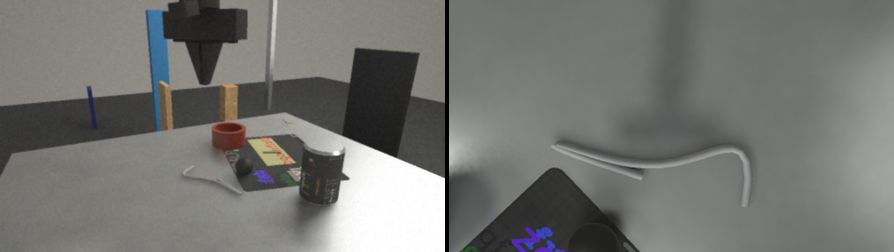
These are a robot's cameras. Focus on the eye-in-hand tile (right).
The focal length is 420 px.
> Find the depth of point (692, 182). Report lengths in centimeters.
about 33.3 cm
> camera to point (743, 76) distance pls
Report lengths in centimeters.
about 32.6 cm
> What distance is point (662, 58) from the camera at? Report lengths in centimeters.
about 32.5 cm
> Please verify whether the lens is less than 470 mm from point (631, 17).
yes
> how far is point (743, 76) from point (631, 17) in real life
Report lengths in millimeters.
about 97 mm
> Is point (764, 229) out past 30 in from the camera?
no
